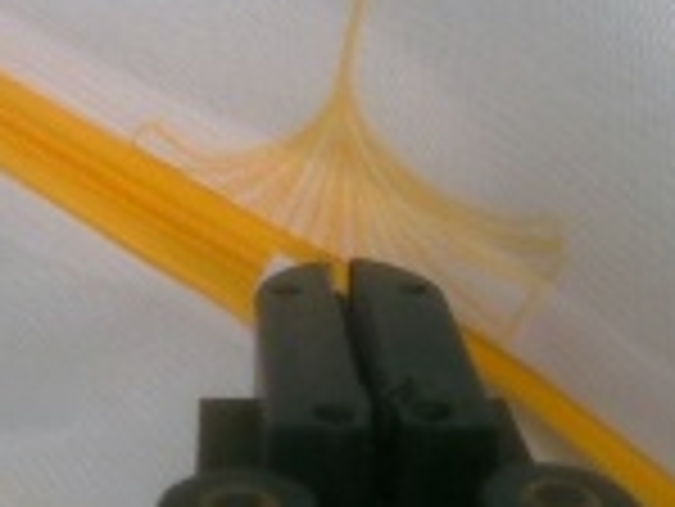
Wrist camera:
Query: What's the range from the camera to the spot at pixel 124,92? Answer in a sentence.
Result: I'd estimate 13.9 centimetres.
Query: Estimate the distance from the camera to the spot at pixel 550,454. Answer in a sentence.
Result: I'd estimate 11.3 centimetres.
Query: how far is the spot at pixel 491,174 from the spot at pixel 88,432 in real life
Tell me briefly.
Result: Close to 6.3 centimetres.
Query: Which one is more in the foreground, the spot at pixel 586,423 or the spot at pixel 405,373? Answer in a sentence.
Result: The spot at pixel 405,373 is closer.
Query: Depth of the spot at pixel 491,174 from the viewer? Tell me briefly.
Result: About 13.1 centimetres from the camera.
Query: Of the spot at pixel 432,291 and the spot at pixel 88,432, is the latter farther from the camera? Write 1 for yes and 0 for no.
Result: 1
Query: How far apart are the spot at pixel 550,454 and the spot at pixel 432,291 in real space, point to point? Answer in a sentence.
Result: The distance is about 2.9 centimetres.
